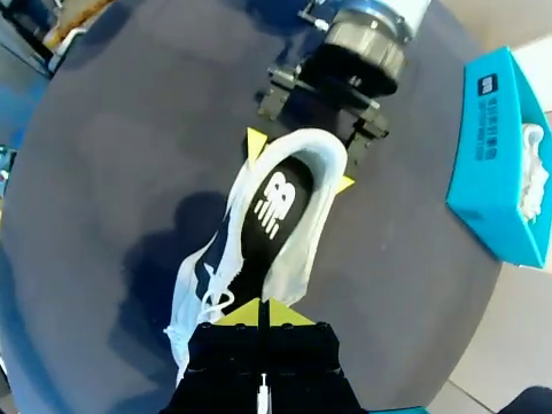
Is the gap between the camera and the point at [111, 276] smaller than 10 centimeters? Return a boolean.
false

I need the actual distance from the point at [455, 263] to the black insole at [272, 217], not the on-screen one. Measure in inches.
14.1 inches

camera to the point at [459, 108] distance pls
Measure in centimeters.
34.5 centimeters

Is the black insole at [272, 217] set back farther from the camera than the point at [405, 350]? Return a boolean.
false

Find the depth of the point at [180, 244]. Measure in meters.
0.254 meters

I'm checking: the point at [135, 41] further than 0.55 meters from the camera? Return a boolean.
false

